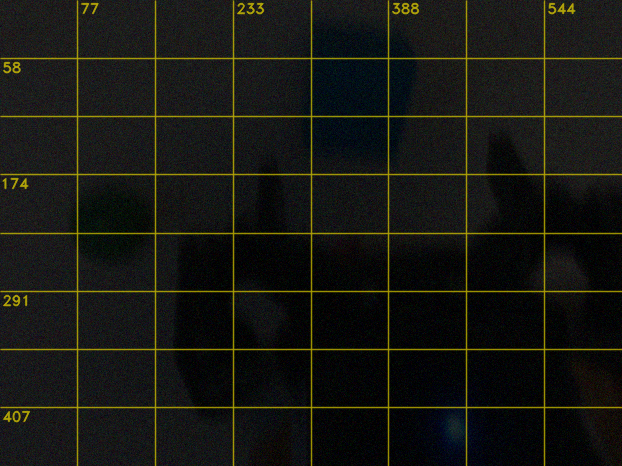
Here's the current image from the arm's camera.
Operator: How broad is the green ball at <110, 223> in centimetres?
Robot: Approx. 4.6 centimeters
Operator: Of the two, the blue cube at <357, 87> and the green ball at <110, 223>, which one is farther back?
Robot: The green ball
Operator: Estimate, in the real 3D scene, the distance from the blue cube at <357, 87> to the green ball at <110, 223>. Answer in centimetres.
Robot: Approx. 16.0 centimeters
